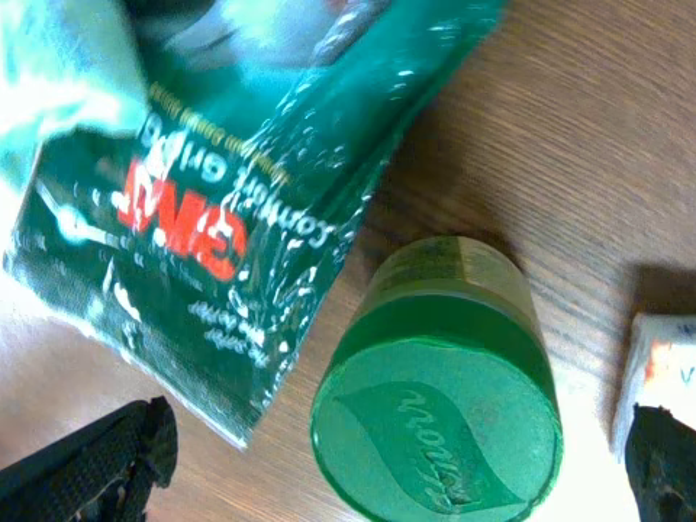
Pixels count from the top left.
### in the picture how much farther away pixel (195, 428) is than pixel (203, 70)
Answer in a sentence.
Pixel (195, 428) sits 86mm further back.

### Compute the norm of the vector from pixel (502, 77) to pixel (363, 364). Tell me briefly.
Straight line: 113mm.

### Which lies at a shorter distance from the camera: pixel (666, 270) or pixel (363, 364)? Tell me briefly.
Pixel (363, 364).

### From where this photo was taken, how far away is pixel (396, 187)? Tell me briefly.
Estimated at 183mm.

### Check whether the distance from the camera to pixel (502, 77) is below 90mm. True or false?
False

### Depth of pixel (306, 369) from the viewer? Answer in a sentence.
It's 224mm away.

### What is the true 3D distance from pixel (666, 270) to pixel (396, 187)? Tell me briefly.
Roughly 107mm in a straight line.

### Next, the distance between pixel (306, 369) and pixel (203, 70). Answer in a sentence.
They're about 133mm apart.

